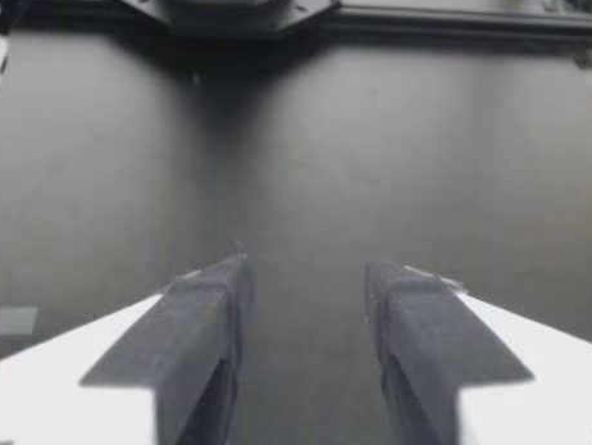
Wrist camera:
The camera is separated from pixel (104,278) by 46.6 cm.
Of pixel (361,434) and pixel (7,246), the more distant from the viewpoint is pixel (7,246).
Seen from the camera, pixel (104,8) lies at a depth of 66.3 cm.
Looking at pixel (508,169) and pixel (501,280), the camera sits closer to pixel (501,280).
From pixel (233,80) to pixel (104,278) it is 21.6 cm.
In camera coordinates, pixel (233,80) has a depth of 61.9 cm.
